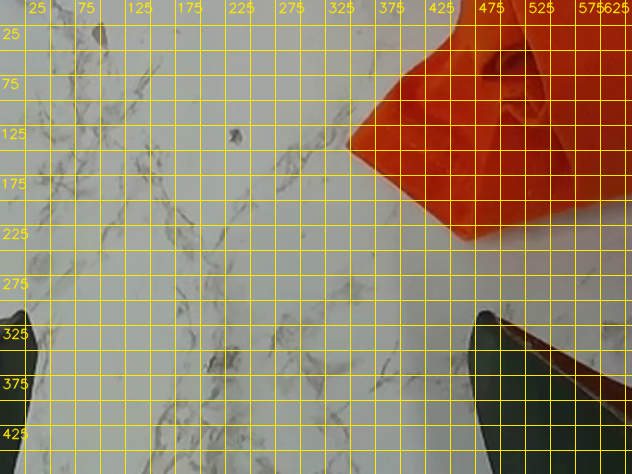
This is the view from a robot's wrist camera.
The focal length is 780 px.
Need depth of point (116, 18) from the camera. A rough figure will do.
Roughly 33 cm.

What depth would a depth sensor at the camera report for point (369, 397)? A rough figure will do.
Roughly 24 cm.

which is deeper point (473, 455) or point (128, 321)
Point (128, 321).

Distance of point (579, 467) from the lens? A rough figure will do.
Roughly 10 cm.

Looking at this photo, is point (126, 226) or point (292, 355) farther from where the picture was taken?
Point (126, 226).

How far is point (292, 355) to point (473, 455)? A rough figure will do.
Roughly 6 cm.

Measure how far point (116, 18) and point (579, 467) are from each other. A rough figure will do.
Roughly 29 cm.

